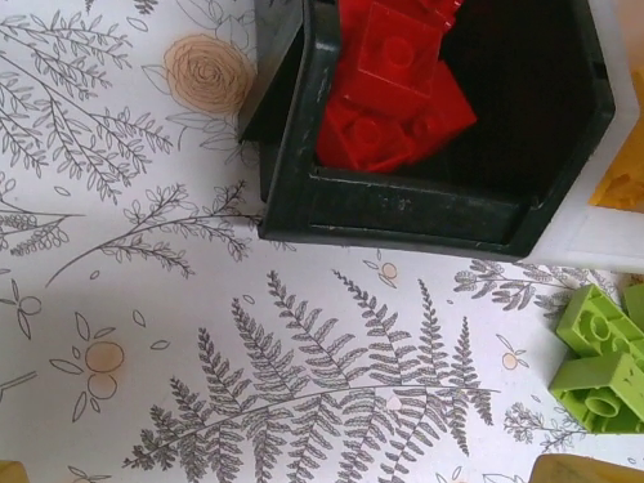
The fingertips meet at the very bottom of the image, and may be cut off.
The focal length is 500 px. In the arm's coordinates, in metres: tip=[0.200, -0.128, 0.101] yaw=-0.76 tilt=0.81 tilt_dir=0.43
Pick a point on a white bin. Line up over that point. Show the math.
White bin: pixel (615, 251)
Going straight down, the gripper lands at: (183, 465)
Gap right in the picture: about 0.185 m
Gap up in the picture: about 0.089 m
Picture right, in the arm's axes = (cos(yaw), sin(yaw)) = (cos(-0.76), sin(-0.76)) = (0.725, -0.689)
Picture up, in the arm's axes = (-sin(yaw), cos(yaw)) = (0.689, 0.725)
Move = gap right * picture right + gap up * picture up = 0.185 * (0.725, -0.689) + 0.089 * (0.689, 0.725) = (0.195, -0.063) m
Goal = tip + move = (0.200, -0.128) + (0.195, -0.063) = (0.395, -0.191) m
Distance to move = sqrt(0.195^2 + (-0.063)^2) = 0.205 m
Already lined up (within 0.02 m)? 0.205 >= 0.02, so no
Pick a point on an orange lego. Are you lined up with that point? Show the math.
Orange lego: pixel (640, 179)
Going straight down, the gripper lands at: (183, 465)
Gap right in the picture: about 0.215 m
Gap up in the picture: about 0.131 m
Picture right, in the arm's axes = (cos(yaw), sin(yaw)) = (cos(-0.76), sin(-0.76)) = (0.725, -0.689)
Picture up, in the arm's axes = (-sin(yaw), cos(yaw)) = (0.689, 0.725)
Move = gap right * picture right + gap up * picture up = 0.215 * (0.725, -0.689) + 0.131 * (0.689, 0.725) = (0.246, -0.053) m
Goal = tip + move = (0.200, -0.128) + (0.246, -0.053) = (0.446, -0.181) m
Distance to move = sqrt(0.246^2 + (-0.053)^2) = 0.252 m
Lined up (within 0.02 m)? 0.252 >= 0.02, so no
